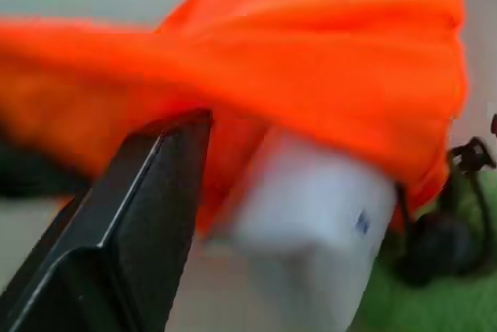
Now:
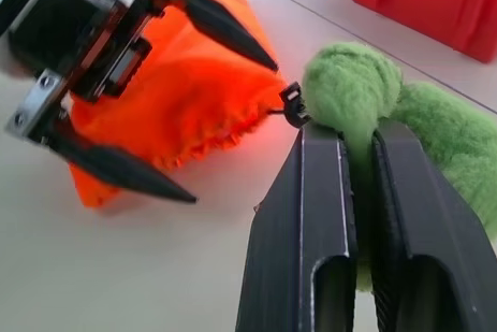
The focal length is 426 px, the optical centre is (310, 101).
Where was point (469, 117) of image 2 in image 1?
moved
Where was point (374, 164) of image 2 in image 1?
on the gripper
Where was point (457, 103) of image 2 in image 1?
moved
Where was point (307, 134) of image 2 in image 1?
on the gripper
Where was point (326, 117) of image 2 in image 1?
moved
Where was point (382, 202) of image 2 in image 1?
on the gripper
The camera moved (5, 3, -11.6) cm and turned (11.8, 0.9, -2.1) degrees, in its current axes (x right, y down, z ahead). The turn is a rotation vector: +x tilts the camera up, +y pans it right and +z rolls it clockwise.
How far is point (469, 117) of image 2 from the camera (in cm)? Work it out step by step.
In image 1: it moved, so can't triangulate
Depth ≈ 10.1 cm
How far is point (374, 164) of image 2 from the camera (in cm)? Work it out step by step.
In image 1: it moves with the camera, so can't triangulate
Depth ≈ 7.7 cm
